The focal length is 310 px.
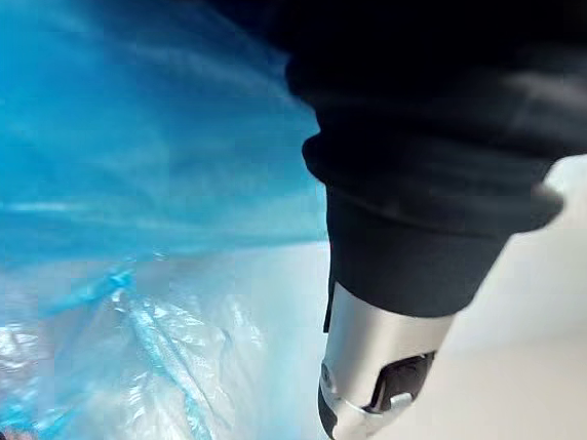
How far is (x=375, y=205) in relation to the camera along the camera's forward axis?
0.204 feet

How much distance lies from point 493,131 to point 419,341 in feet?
0.183

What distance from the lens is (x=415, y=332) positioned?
0.079 meters

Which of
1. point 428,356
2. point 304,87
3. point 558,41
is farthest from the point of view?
point 428,356

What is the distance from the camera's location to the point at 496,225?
5.9cm

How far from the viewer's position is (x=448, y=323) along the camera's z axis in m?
0.078

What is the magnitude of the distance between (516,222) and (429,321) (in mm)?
32

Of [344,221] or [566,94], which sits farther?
[344,221]

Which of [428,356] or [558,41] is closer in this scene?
[558,41]

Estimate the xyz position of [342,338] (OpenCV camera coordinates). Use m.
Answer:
(0.014, 0.034, 0.087)

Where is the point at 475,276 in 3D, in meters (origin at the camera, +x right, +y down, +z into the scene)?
(0.042, 0.013, 0.069)

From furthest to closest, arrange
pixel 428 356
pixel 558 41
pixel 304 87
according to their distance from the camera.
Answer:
pixel 428 356
pixel 304 87
pixel 558 41

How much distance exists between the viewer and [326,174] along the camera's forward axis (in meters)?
0.067

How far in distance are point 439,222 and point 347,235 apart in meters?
0.020

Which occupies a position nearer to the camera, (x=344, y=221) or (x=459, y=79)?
(x=459, y=79)

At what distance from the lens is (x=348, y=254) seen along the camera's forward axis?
0.074 m

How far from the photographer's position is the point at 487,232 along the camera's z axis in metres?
0.060

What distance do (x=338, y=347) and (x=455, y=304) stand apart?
35 millimetres

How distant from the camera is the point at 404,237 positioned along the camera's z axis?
2.53 inches

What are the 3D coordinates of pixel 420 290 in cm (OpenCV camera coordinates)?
(2.9, 1.6, 7.0)

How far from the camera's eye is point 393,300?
0.074 meters

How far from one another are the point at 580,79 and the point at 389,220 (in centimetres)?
3.6
